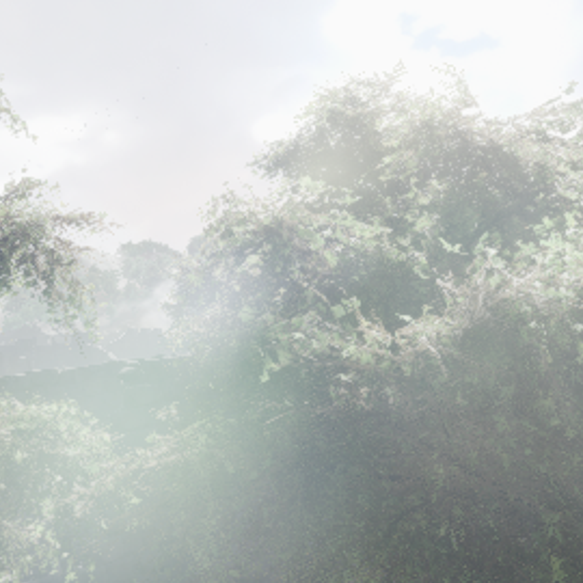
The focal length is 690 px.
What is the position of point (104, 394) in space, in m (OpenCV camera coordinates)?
(-4.97, 2.64, 18.43)

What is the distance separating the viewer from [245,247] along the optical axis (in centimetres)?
439

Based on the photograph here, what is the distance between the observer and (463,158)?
518 cm

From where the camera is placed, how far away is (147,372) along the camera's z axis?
43.1 ft

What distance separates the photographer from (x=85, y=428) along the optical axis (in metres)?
5.77

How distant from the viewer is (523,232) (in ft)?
15.1

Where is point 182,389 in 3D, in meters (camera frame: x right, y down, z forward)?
(-2.14, 1.85, 13.58)

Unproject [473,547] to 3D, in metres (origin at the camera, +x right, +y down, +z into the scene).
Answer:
(0.90, 1.25, 3.58)

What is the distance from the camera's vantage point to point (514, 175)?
506cm

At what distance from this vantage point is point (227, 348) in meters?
7.86

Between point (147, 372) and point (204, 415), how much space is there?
19.0ft

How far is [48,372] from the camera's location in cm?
1747

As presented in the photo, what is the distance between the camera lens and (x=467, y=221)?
181 inches
